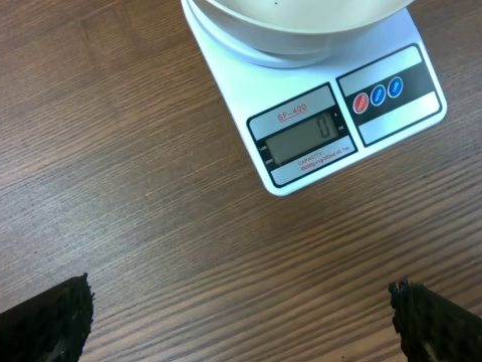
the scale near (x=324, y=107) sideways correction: 54 millimeters right
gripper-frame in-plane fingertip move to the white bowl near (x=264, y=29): 7 millimeters right and 69 millimeters up
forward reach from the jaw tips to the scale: 167 millimeters
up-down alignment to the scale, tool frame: 16 millimeters up
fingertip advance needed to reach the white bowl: 102 millimeters
